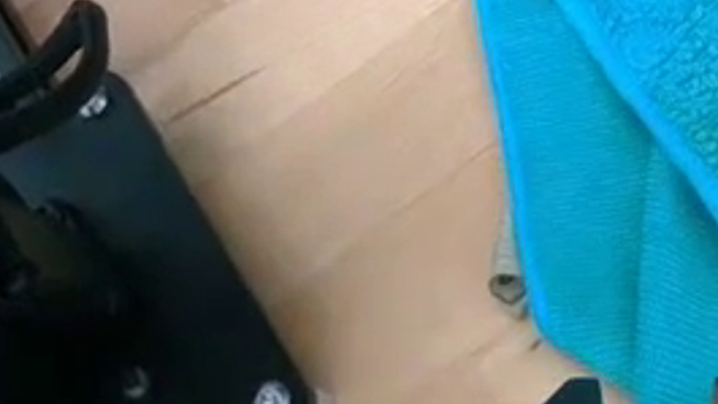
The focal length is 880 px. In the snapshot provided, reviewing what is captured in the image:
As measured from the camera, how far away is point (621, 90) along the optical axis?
0.769 feet

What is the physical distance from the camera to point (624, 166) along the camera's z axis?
0.758 feet

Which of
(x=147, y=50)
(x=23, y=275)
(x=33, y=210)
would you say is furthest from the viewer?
(x=147, y=50)

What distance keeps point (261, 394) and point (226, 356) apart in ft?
0.05

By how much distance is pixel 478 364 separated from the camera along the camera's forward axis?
232mm

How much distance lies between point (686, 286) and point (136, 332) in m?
0.14

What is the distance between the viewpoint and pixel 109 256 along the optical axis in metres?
0.25

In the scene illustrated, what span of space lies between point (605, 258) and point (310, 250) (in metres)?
0.08

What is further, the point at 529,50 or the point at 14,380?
the point at 529,50

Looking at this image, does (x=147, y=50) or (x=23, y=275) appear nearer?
(x=23, y=275)

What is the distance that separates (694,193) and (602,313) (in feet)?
0.13

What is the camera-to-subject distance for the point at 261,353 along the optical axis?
231mm

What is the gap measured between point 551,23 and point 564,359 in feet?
0.32

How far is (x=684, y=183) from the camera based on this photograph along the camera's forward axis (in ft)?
0.72

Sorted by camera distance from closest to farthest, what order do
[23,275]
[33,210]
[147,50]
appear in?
[23,275], [33,210], [147,50]

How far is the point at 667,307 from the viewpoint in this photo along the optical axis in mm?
214

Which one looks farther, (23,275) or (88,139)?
(88,139)

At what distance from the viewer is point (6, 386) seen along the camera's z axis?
0.21 m

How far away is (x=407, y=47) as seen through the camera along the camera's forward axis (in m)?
0.27

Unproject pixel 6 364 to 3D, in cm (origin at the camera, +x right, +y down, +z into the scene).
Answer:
(-7.5, 3.6, 21.2)

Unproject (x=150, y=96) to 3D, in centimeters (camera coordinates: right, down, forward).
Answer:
(-6.1, -3.1, 29.0)

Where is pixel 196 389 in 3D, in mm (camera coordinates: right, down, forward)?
(-40, 48, 233)

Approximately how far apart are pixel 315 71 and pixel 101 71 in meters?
0.06
